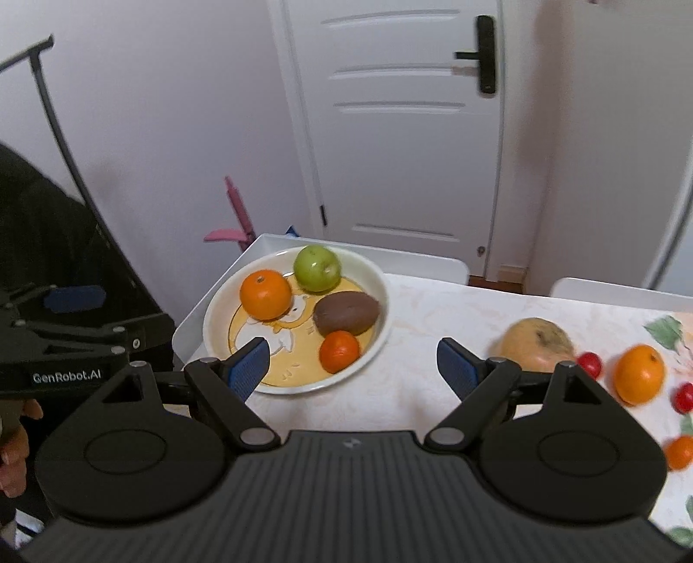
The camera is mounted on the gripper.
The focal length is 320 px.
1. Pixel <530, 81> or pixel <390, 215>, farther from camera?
pixel <390, 215>
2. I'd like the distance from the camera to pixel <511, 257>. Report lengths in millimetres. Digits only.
1280
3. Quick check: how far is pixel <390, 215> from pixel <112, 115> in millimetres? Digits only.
1111
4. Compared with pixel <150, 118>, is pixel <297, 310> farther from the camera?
no
